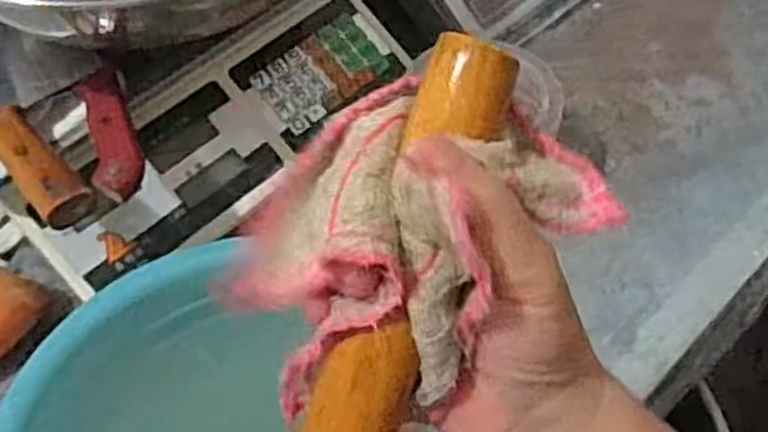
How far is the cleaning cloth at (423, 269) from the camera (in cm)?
28.6
